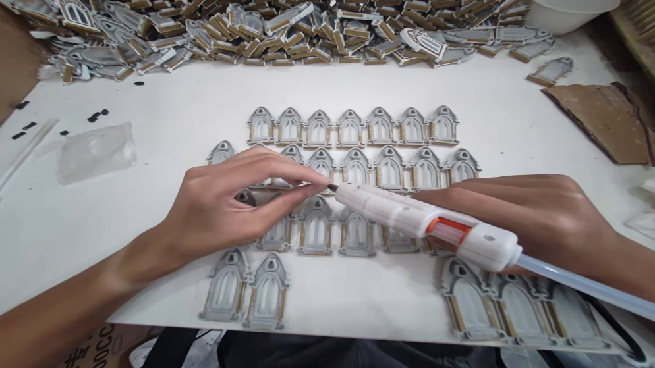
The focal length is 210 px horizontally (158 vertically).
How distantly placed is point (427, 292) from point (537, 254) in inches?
4.27

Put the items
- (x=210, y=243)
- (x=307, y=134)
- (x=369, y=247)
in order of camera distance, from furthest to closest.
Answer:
(x=307, y=134)
(x=369, y=247)
(x=210, y=243)

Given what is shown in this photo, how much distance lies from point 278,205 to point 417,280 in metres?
0.159

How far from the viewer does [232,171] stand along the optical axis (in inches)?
5.23

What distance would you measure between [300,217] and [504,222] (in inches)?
6.34

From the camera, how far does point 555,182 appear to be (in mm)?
140

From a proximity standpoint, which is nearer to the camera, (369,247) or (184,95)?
(369,247)

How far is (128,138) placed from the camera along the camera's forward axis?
0.862ft

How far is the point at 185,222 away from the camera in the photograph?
0.141 meters

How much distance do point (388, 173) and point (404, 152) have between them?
4.0 cm

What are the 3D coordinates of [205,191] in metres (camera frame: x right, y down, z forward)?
(-0.076, 0.006, 0.126)

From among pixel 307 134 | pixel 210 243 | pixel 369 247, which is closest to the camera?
pixel 210 243

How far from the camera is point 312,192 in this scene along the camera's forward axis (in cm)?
17.7

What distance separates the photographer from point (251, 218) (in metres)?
0.159

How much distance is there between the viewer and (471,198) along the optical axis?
135 mm

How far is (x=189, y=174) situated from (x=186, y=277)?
0.499ft

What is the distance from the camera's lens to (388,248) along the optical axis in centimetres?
20.7

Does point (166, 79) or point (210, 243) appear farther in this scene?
point (166, 79)

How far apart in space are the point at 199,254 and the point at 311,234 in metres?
0.099

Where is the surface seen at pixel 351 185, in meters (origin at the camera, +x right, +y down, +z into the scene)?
(0.019, 0.001, 0.166)

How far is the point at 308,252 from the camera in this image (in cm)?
20.7

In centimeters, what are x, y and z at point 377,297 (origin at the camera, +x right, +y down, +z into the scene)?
(4.5, 13.6, 20.2)
